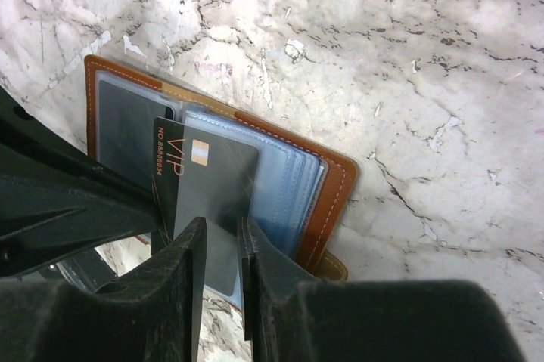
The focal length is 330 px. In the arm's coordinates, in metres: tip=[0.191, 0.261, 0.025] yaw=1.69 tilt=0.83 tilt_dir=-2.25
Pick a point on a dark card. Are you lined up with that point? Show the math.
Dark card: pixel (218, 172)
Where the gripper would land if lowered straight down: (231, 218)
Offset right in the picture: about -0.006 m
Offset up in the picture: about 0.022 m
Picture right, in the arm's axes = (cos(yaw), sin(yaw)) = (cos(1.69), sin(1.69)) = (-0.119, 0.993)
Picture up, in the arm's axes = (-sin(yaw), cos(yaw)) = (-0.993, -0.119)
Move = offset right * picture right + offset up * picture up = -0.006 * (-0.119, 0.993) + 0.022 * (-0.993, -0.119) = (-0.021, -0.009) m
Target = tip + move = (0.191, 0.261) + (-0.021, -0.009) = (0.170, 0.252) m
Length of the move = sqrt((-0.021)^2 + (-0.009)^2) = 0.023 m
Lined up (within 0.02 m)? 0.023 >= 0.02, so no
